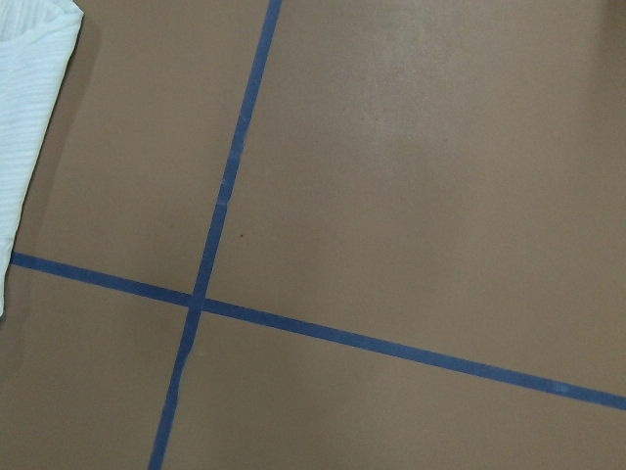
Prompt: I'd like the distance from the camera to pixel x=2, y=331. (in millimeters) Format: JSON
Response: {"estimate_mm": 345}

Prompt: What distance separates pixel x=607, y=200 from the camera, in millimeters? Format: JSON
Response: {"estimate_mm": 349}

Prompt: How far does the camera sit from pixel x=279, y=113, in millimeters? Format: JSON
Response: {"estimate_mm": 356}

